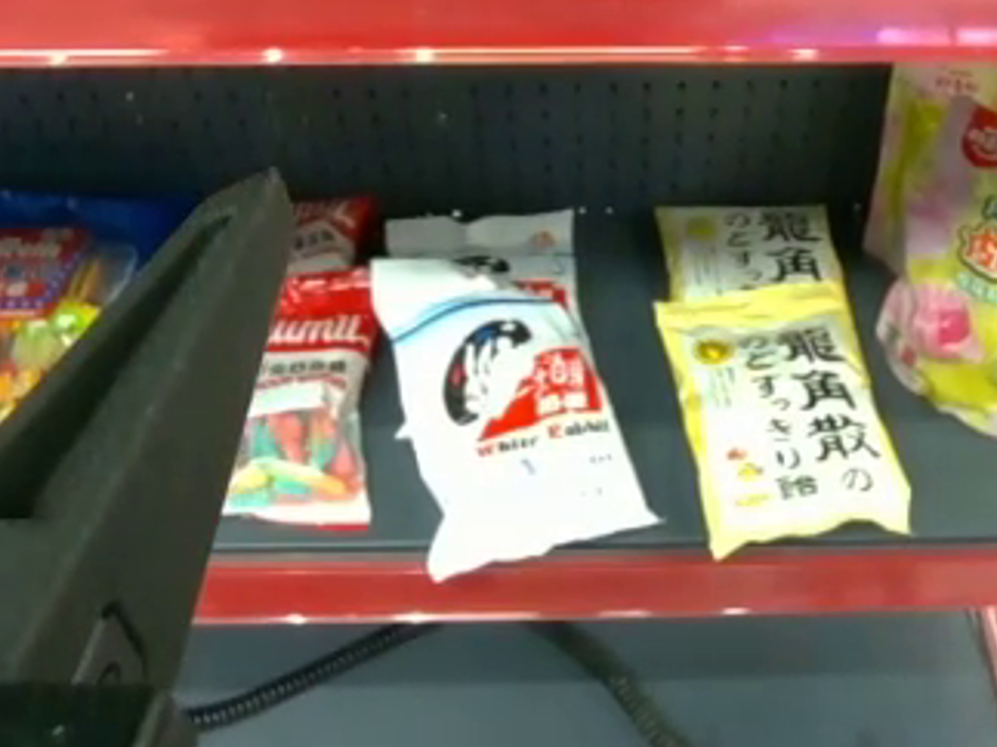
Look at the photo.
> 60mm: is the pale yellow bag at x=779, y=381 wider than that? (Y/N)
Y.
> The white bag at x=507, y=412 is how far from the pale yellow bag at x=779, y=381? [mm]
168mm.
